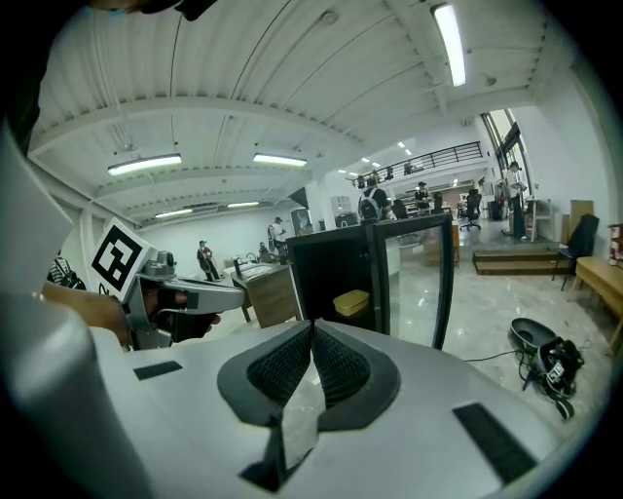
What's the distance to the open door @ (418, 277) from the camera position?
A: 0.44 metres B: 0.30 metres
Answer: A
In this picture, how far from the camera is the container @ (351, 304)?
A: 1.28 metres B: 0.30 metres C: 0.62 metres
Answer: C
Is the surface at (213, 216) more in the foreground than the surface at (320, 126)?
A: No B: Yes
Answer: A
